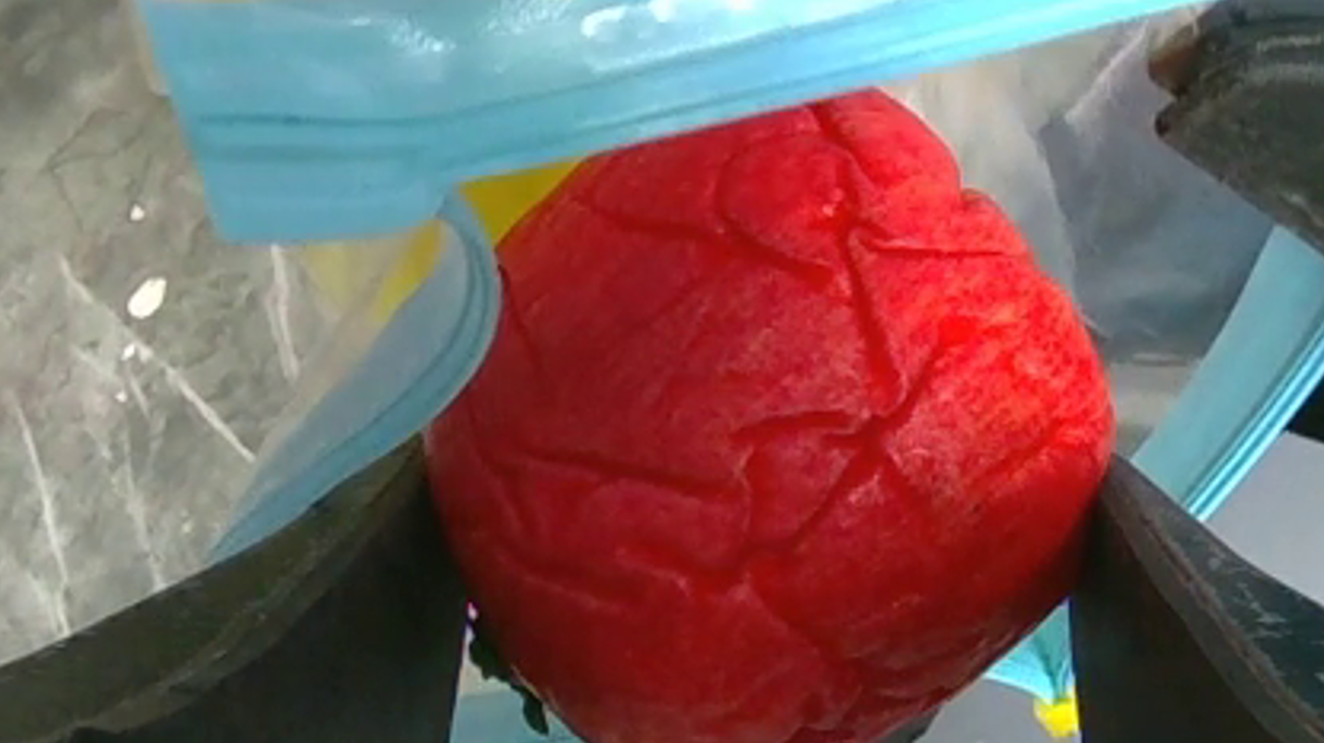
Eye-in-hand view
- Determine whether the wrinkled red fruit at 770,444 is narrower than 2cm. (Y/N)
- N
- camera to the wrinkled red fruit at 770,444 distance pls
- 11.3cm
